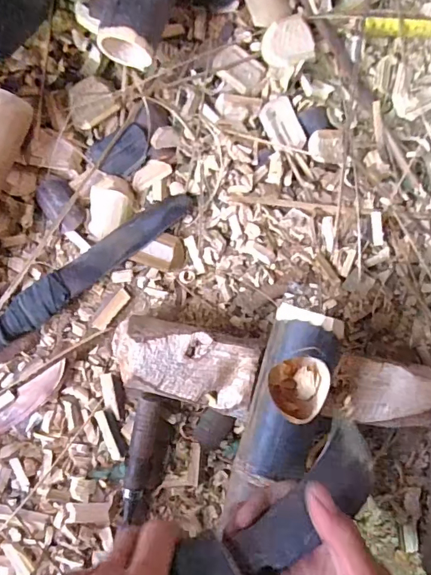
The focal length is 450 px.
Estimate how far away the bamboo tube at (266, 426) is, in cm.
42.2
